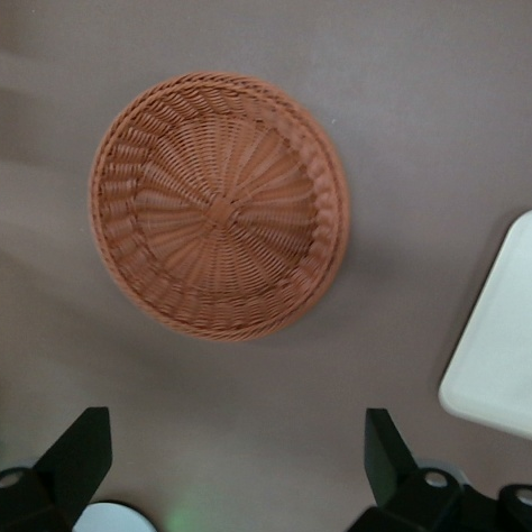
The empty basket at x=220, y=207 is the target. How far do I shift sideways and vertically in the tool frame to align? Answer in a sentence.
It's 5 cm left and 7 cm up in the gripper's frame.
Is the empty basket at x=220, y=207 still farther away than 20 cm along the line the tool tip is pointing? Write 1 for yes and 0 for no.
1
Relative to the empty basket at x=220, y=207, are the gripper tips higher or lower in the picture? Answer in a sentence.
In the picture, the gripper tips appear lower than the empty basket at x=220, y=207.
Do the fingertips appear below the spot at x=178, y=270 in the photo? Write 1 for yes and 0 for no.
1.
